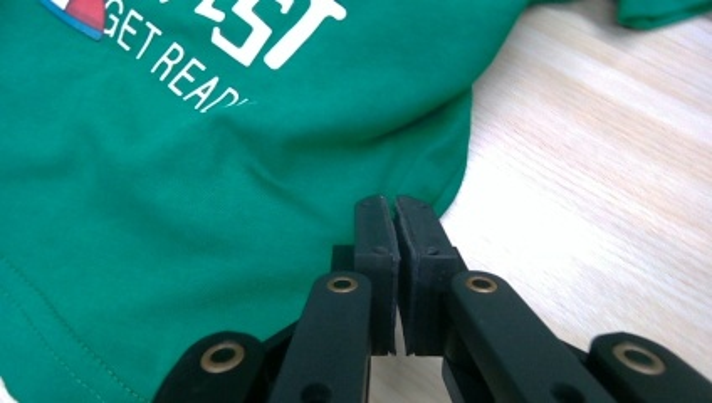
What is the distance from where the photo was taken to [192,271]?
0.312 feet

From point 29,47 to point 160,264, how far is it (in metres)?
0.095

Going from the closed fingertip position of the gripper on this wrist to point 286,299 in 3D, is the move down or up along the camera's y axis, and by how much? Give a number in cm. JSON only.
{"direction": "down", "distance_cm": 1.9}

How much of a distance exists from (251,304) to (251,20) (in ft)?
0.255

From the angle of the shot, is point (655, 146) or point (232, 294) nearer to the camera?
point (232, 294)

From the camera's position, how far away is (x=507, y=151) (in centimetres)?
12.0

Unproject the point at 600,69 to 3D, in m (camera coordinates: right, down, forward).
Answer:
(0.084, -0.045, 0.124)

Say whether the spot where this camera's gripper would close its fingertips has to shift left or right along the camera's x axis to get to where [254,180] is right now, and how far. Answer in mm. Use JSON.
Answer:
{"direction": "left", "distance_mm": 36}

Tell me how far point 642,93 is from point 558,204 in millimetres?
50

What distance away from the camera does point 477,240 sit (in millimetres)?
114

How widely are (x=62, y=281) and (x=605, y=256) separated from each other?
0.157 meters

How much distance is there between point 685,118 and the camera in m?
0.119

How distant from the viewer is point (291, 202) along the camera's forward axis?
0.097 metres

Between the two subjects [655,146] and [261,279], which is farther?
[655,146]

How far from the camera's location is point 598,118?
0.395 ft

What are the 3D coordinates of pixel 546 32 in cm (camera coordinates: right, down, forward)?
(6.8, -6.0, 12.9)

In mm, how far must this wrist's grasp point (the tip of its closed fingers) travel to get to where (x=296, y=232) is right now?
29

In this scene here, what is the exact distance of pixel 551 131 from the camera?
12.0cm

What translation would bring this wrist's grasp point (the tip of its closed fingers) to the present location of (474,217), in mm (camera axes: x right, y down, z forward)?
(29, -2, 3)

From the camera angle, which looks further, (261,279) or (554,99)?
(554,99)

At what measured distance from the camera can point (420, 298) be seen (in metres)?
0.076

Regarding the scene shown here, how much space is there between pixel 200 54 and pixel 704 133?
15.9 centimetres

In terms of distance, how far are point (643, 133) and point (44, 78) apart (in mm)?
197

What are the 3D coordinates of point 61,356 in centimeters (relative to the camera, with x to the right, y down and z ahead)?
(-7.6, 4.0, 9.4)

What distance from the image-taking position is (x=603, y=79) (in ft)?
0.405
